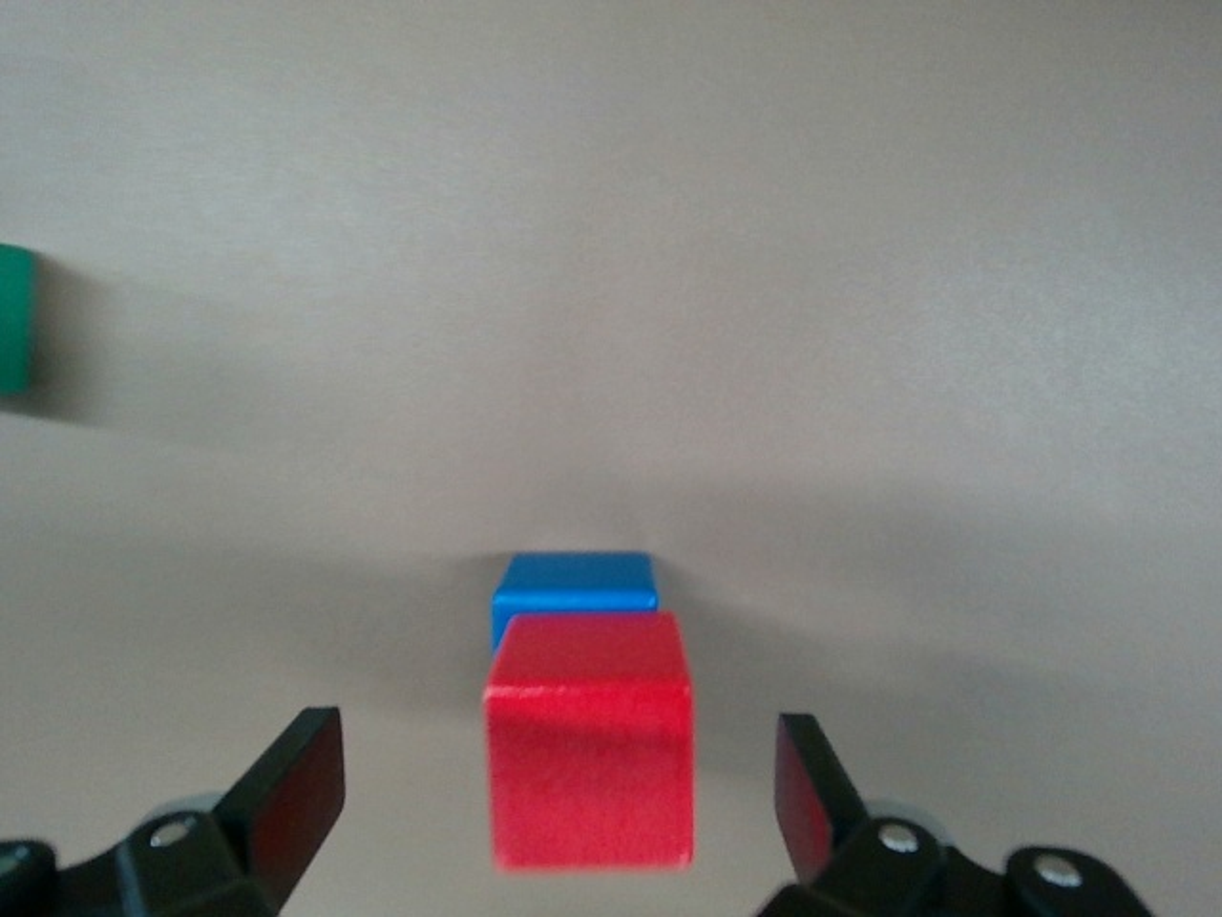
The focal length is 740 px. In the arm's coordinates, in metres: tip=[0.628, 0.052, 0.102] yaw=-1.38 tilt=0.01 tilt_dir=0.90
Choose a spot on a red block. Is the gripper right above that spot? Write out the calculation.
Red block: at (590, 767)
Going straight down, the gripper lands at: (569, 714)
Offset right in the picture ≈ 0.005 m
Offset up in the picture ≈ -0.013 m
Picture right, in the arm's axes = (cos(yaw), sin(yaw)) = (cos(-1.38), sin(-1.38)) = (0.190, -0.982)
Picture up, in the arm's axes = (-sin(yaw), cos(yaw)) = (0.982, 0.190)
Move = offset right × picture right + offset up × picture up = 0.005 × (0.190, -0.982) + (-0.013) × (0.982, 0.190) = (-0.012, -0.007) m
Target = tip + move = (0.628, 0.052) + (-0.012, -0.007) = (0.616, 0.045) m
Distance to move = √((-0.012)² + (-0.007)²) = 0.014 m
Lined up (within 0.02 m)? 0.014 < 0.02, so yes
